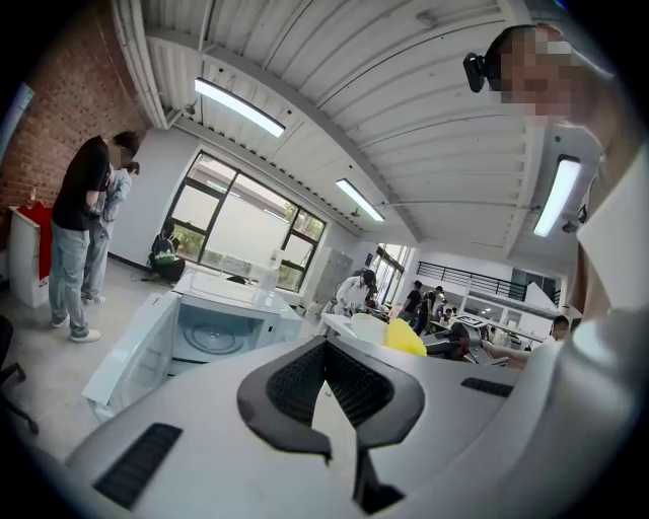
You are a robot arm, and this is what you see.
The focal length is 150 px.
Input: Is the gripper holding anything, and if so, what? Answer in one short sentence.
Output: The gripper does not appear to be holding anything.
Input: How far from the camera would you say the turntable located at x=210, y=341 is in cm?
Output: about 47 centimetres
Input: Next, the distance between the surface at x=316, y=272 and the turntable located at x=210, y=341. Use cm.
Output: about 351 centimetres
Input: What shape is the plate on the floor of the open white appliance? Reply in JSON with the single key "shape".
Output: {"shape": "round"}
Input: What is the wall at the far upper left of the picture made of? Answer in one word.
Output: Brick
